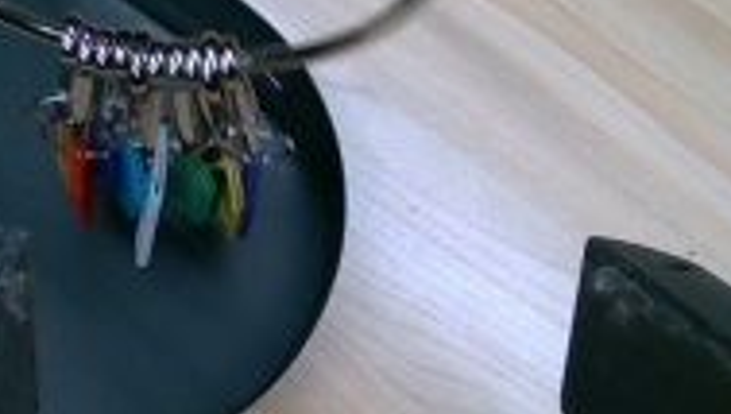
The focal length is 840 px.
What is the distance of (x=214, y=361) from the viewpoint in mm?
255

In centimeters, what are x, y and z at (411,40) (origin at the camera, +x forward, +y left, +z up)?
(30.0, -1.5, 5.7)

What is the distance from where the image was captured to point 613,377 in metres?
0.098

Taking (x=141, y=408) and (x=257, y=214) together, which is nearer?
(x=141, y=408)

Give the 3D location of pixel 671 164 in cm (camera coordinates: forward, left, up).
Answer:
(30.9, -10.3, 1.4)

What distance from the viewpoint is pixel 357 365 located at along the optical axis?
26.7 centimetres

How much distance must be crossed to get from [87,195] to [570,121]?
0.544 ft

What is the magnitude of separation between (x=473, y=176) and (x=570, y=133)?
0.125 ft

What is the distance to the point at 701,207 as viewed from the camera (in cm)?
30.7

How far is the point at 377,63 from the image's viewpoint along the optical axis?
0.295m

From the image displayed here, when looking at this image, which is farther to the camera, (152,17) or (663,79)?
(663,79)

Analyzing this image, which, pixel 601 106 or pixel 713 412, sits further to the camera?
pixel 601 106

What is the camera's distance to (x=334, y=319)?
26.9 cm

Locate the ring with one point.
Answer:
(160,56)

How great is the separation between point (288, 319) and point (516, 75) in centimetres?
11.8

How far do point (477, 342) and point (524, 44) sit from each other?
4.19 inches

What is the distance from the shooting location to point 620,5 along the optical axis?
0.321 m

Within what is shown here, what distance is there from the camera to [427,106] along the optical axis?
295 millimetres
